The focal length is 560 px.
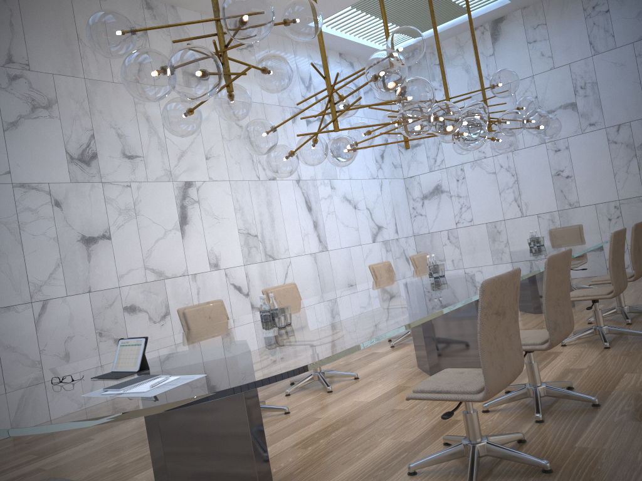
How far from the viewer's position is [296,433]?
399 centimetres

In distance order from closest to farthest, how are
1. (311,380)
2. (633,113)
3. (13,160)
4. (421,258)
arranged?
(311,380) < (13,160) < (421,258) < (633,113)

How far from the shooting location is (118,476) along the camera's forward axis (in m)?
3.72

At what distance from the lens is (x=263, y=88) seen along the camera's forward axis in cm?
403

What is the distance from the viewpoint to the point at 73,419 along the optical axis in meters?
1.89

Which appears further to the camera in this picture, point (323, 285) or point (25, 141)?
point (323, 285)

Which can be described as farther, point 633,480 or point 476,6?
point 476,6

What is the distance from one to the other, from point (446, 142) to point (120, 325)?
4.18 metres

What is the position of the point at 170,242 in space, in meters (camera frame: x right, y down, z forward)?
(-1.94, 0.03, 7.14)

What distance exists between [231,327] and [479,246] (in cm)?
810

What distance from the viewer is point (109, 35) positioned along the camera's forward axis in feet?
10.4

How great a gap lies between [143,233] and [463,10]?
23.1ft

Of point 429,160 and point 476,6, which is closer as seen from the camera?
point 476,6

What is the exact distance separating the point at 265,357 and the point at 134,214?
488 centimetres

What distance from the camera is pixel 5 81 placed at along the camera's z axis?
5856mm

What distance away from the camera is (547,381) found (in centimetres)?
417

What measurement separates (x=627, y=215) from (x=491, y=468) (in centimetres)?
795

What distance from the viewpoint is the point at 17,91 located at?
5.94 metres

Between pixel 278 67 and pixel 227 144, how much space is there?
4.38m

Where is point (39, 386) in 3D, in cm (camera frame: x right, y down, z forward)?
(-139, 72, 275)

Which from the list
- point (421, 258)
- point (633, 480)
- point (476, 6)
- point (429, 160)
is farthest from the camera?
point (429, 160)

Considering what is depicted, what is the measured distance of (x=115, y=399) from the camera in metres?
2.11

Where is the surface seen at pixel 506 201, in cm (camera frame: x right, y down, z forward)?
(354, -74, 1063)
